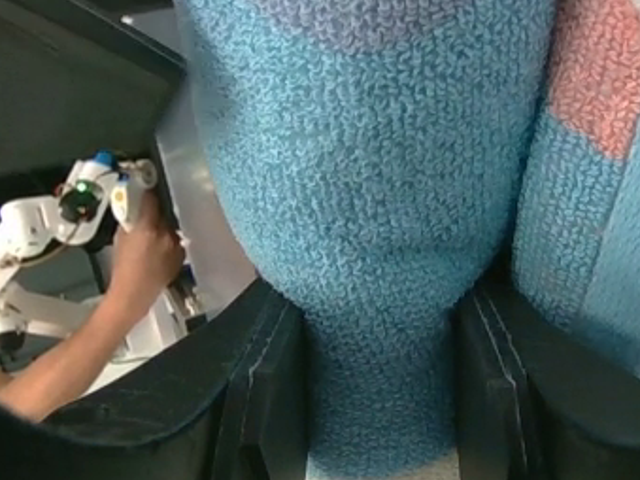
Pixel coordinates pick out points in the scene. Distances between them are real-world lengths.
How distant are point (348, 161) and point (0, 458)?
0.069 metres

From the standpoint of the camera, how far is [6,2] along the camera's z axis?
0.308ft

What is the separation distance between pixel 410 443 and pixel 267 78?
0.229 ft

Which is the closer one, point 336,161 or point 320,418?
point 336,161

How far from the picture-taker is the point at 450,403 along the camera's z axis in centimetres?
13.1

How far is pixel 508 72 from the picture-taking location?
9.6 centimetres

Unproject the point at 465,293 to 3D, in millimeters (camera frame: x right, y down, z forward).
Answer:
(23, 8, 117)

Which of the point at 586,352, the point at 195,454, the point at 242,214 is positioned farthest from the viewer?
the point at 242,214

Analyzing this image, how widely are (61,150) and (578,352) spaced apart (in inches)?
2.91

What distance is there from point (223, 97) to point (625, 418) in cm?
6.5

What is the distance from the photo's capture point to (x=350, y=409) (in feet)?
0.416

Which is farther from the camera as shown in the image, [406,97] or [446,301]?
[446,301]

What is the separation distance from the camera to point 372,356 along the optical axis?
120 mm

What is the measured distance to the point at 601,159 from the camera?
0.097m

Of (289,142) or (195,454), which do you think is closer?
(195,454)

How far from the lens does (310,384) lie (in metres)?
0.126

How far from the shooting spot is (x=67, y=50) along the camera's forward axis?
0.317 ft

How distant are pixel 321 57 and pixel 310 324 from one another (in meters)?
0.045

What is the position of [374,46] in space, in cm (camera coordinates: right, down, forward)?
(0.7, -2.4, 9.0)

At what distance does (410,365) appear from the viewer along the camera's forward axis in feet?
0.399

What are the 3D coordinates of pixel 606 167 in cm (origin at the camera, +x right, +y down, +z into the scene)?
(3.9, -1.0, 9.7)

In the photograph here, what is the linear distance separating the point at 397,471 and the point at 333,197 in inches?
2.24

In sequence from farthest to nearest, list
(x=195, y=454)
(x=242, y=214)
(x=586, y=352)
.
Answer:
1. (x=242, y=214)
2. (x=586, y=352)
3. (x=195, y=454)
